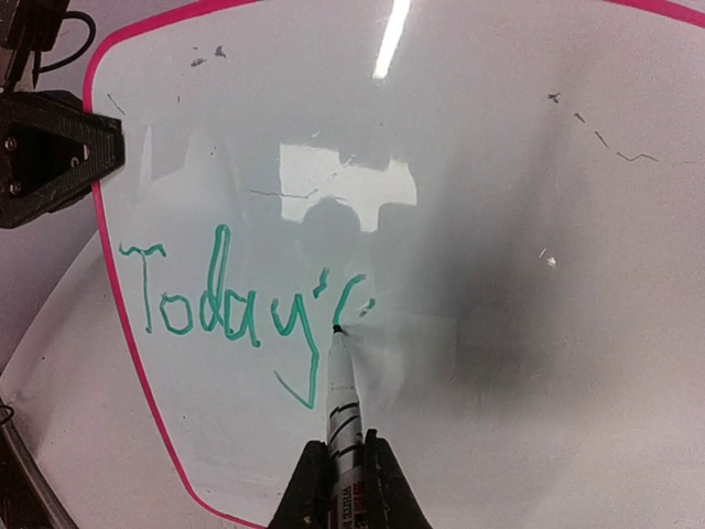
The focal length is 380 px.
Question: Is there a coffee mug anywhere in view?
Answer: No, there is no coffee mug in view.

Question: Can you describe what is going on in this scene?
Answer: A black gripper is holding a marker and writing in green on a glossy white board with a pinkish-red edge. The surface shows bright reflections and a few dark smudges, and there is a black part with a cable at the left side.

Question: I need to know if pixel (449, 424) is closer than 7.9 cm to the camera. Format: JSON
Answer: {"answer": false}

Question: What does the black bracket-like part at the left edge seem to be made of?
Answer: Black plastic, by the look of it

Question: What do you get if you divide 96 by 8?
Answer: Dividing 96 by 8 gives 12.

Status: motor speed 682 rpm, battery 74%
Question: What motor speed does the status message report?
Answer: The status message reports a motor speed of 682 rpm.

